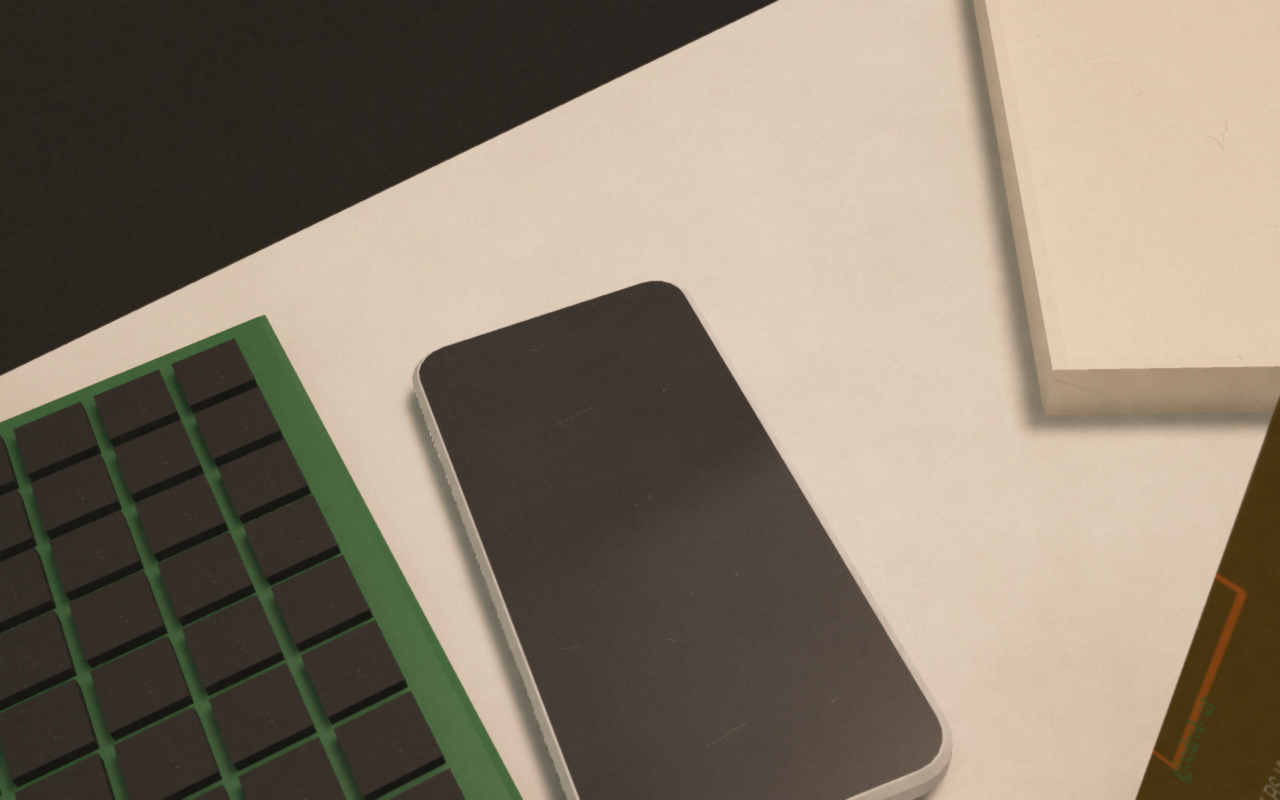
Prompt: Quick one: depth of the spot at column 903, row 752 (centimeters)? Digits only.
Response: 26.7

Prompt: I want to know how far the phone at column 669, row 567 is from the camera. I need it in centimeters. Digits only.
Response: 30.0

Prompt: Depth-wise, the spot at column 342, row 443 or the spot at column 49, row 788: which comes first?
Response: spot at column 49, row 788

